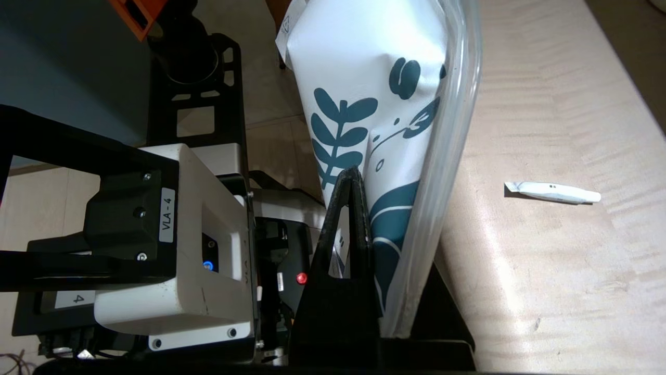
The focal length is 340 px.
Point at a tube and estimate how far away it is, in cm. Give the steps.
Pixel: (553, 192)
Edges: (505, 185), (600, 199)
Apparent size = sqrt((600 - 505)^2 + (199 - 185)^2) = 96 px
Actual size ≈ 7.6 cm
Depth = focal length * actual size / apparent size = 340 * 7.6 / 96 = 26.9 cm
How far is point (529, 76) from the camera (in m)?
0.332
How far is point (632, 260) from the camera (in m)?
0.267
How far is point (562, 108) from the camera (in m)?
0.318
